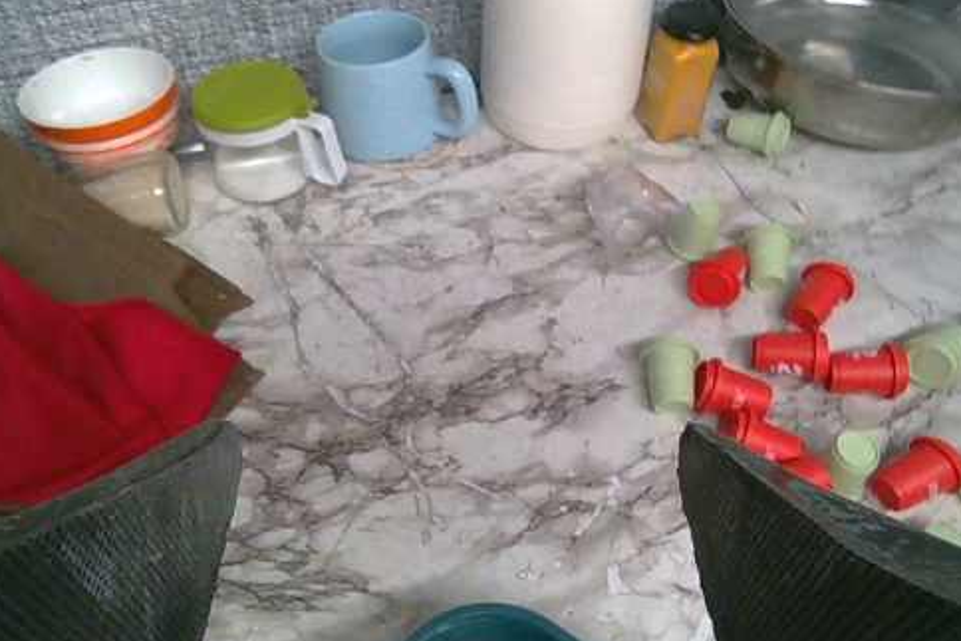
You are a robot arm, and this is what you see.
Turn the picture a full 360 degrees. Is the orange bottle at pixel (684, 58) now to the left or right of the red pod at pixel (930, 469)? Left.
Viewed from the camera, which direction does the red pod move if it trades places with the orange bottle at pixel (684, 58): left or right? Left.
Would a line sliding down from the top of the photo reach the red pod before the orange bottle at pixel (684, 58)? No.
